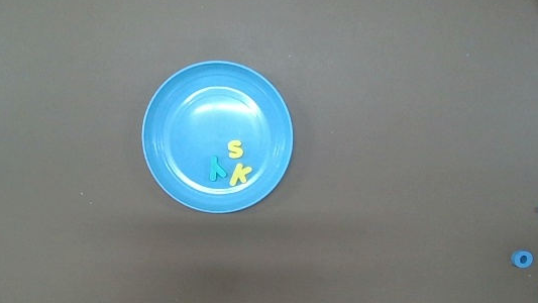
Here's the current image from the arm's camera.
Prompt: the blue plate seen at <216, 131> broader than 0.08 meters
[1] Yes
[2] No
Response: [1]

